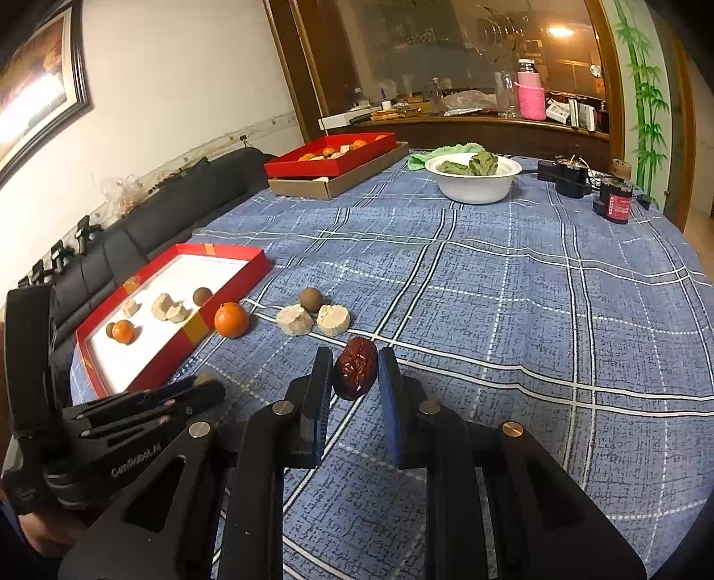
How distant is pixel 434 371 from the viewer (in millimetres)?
174

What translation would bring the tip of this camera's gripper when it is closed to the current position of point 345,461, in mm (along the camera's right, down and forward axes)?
(-6, 63, 8)

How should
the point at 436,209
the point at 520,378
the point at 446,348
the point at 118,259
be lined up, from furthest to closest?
the point at 118,259 > the point at 436,209 > the point at 446,348 > the point at 520,378

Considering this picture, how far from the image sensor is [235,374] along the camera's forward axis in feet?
0.683

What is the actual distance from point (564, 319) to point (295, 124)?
1.850 metres

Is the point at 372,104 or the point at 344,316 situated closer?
the point at 344,316

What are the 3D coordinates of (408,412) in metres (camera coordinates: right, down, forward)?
(0.016, 0.036, 0.075)

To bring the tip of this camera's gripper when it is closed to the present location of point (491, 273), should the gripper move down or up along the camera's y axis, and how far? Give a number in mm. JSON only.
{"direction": "up", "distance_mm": 53}

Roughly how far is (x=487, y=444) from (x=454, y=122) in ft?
2.908

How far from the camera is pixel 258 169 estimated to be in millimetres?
1291

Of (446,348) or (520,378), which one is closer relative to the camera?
(520,378)

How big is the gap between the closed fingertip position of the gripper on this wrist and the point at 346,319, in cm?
9.2

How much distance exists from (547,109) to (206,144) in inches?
63.13

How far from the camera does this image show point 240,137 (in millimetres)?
1210

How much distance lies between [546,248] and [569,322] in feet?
0.370

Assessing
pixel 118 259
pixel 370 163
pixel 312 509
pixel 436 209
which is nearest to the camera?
pixel 312 509

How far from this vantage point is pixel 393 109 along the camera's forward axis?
0.925 meters

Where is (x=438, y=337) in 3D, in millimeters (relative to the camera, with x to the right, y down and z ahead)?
(64, 35, 197)

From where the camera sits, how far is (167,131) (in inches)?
41.44

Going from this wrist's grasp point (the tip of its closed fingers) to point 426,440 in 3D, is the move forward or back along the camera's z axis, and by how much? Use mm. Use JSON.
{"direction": "back", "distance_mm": 62}

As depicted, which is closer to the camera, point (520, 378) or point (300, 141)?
point (520, 378)

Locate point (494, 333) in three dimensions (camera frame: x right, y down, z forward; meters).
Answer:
(0.106, 0.032, 0.185)

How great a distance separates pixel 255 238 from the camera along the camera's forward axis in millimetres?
428

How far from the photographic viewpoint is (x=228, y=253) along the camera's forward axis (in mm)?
370

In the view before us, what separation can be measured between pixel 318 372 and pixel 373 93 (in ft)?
4.644

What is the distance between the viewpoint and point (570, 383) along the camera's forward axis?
0.433ft

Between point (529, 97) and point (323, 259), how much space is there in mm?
739
